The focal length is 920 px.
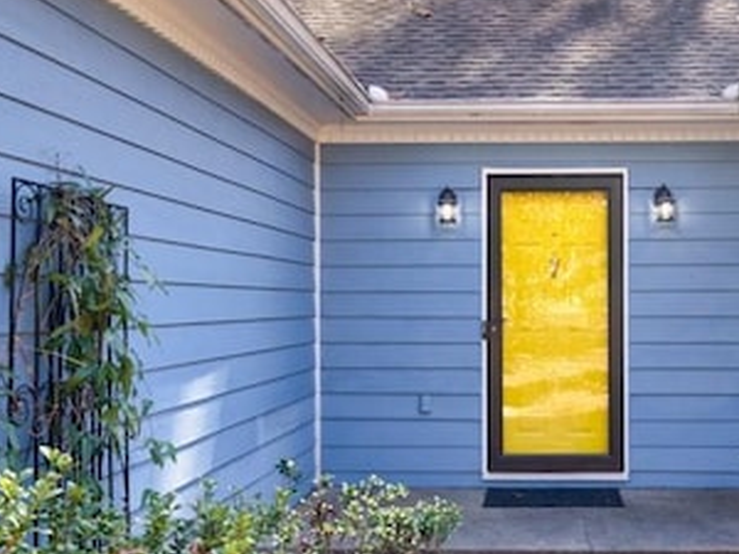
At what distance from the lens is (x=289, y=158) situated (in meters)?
5.37

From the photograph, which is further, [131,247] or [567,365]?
[567,365]

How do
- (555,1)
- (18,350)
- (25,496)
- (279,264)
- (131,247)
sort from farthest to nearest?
(555,1) > (279,264) > (131,247) > (18,350) > (25,496)

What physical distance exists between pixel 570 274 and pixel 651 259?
514 mm

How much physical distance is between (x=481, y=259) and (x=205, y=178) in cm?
212

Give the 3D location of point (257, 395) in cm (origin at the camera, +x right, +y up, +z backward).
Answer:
(-55, -60, -477)

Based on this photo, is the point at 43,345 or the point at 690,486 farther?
the point at 690,486

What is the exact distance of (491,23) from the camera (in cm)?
648

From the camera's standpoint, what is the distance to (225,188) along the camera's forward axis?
171 inches

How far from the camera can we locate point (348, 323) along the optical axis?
5912mm

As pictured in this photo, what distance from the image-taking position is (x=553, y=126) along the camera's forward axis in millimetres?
5525

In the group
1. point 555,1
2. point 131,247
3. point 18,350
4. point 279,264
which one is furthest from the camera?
point 555,1

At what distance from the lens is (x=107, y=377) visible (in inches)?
116

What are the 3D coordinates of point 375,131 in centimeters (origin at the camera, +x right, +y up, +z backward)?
(5, 90, -578)

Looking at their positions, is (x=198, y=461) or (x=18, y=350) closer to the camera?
(x=18, y=350)

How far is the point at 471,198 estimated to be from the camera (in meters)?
5.71

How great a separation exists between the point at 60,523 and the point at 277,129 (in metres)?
3.16

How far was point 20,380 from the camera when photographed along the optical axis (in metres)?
2.78

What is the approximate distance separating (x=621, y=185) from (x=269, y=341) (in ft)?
7.66

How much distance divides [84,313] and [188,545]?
2.46 feet

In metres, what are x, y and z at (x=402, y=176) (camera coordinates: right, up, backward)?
(0.22, 0.63, -5.81)

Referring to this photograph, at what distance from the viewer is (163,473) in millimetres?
3710

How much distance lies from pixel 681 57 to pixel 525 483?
114 inches
